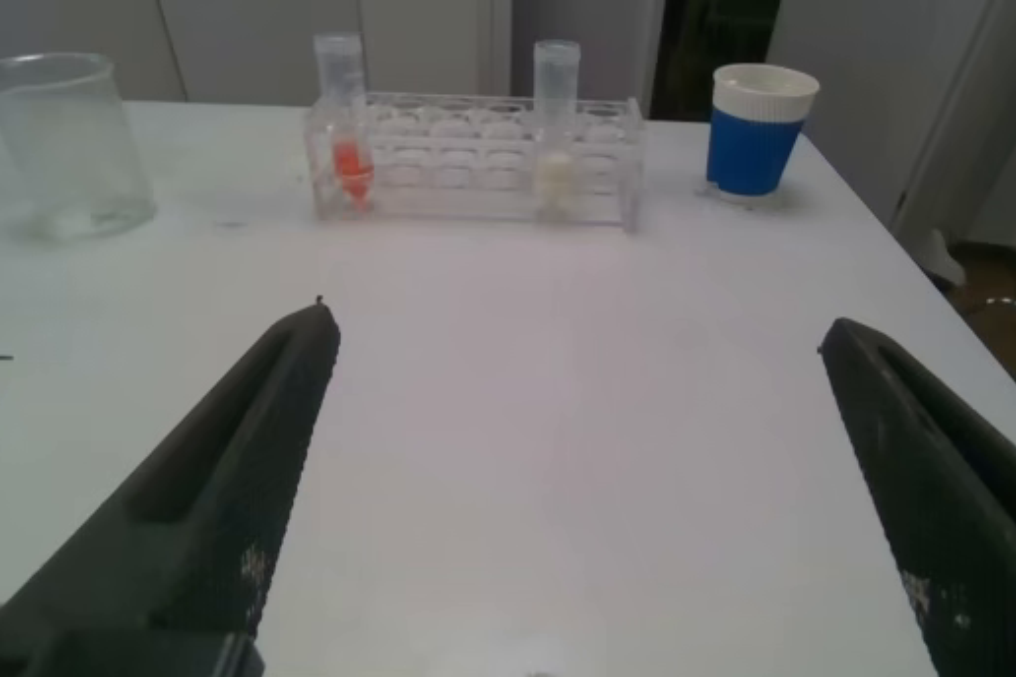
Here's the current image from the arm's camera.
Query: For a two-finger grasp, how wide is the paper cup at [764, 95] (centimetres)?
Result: 6.4
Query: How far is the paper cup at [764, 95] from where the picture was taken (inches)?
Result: 17.9
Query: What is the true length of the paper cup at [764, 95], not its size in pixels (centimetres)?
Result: 10.1
